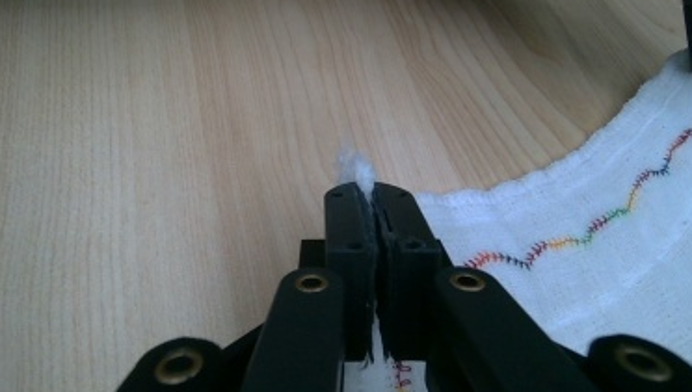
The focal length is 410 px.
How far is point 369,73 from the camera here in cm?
17.6

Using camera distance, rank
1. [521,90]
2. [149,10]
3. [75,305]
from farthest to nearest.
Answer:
[521,90] → [149,10] → [75,305]

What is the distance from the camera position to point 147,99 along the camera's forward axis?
0.482ft

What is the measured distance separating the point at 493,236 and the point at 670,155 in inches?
4.02

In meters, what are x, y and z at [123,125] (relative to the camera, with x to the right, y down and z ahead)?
(-0.079, -0.025, 0.140)

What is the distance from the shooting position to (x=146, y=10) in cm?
16.6

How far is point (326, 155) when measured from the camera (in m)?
0.152

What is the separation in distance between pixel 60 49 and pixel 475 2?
197mm

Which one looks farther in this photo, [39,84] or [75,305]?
[39,84]

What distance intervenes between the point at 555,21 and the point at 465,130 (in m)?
0.107

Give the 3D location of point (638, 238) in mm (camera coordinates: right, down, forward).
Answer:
(111, 16, 157)

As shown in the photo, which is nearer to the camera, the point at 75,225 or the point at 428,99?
the point at 75,225

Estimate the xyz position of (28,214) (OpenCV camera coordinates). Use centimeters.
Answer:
(-9.7, 0.6, 12.0)

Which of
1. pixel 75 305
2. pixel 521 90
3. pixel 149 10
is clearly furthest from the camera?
pixel 521 90

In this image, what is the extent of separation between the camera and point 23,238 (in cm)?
11.7

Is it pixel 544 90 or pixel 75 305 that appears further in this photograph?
pixel 544 90

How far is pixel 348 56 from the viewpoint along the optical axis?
7.01 inches

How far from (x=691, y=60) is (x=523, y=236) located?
128 millimetres

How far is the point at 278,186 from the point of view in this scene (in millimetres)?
142

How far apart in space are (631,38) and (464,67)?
118 millimetres

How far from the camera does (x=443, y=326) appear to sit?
6.7cm

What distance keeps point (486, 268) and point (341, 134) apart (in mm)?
72

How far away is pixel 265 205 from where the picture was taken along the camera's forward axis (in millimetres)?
138
